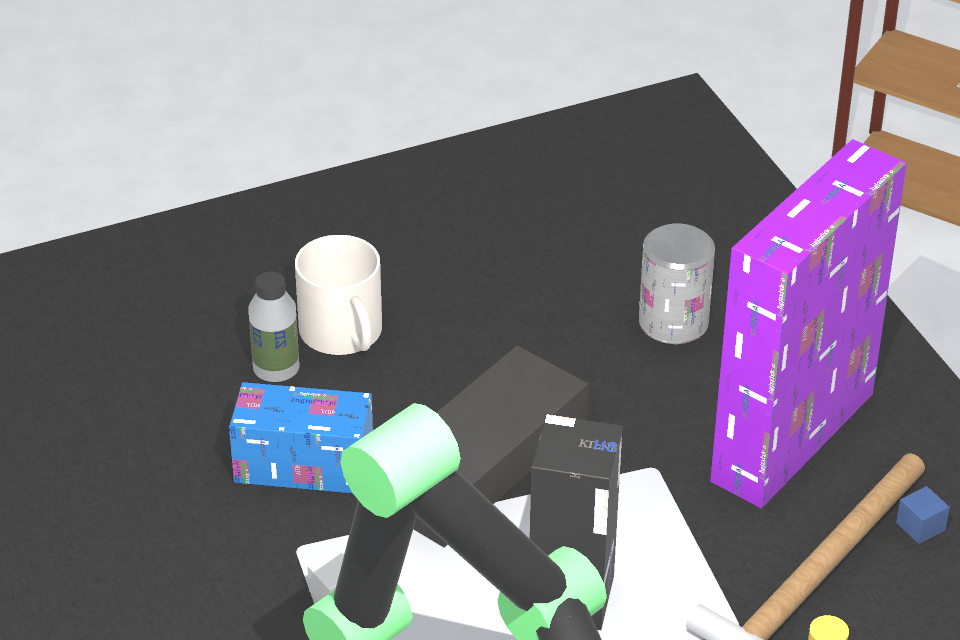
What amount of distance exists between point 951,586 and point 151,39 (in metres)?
2.237

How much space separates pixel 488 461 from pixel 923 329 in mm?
1420

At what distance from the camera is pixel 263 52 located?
163.94 inches

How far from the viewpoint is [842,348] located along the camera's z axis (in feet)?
7.883

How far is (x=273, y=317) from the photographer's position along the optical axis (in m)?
2.489

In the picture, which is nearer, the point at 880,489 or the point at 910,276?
the point at 880,489

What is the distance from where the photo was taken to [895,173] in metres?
2.321

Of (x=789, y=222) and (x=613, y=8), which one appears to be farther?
(x=613, y=8)

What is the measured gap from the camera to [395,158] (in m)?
2.828

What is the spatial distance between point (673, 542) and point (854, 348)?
0.877ft

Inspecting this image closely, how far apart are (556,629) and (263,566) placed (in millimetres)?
403

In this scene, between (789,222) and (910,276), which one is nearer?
(789,222)

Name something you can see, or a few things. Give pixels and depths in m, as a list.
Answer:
- box [296, 435]: 2.379 m
- mug [339, 294]: 2.521 m

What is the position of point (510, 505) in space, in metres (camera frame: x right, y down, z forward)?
(0.030, 0.181, 2.410)

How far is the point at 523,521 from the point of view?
2.394 meters

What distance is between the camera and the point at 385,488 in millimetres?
1882

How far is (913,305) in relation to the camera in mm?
3678

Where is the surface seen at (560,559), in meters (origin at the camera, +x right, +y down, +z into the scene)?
(0.068, 0.203, 2.091)
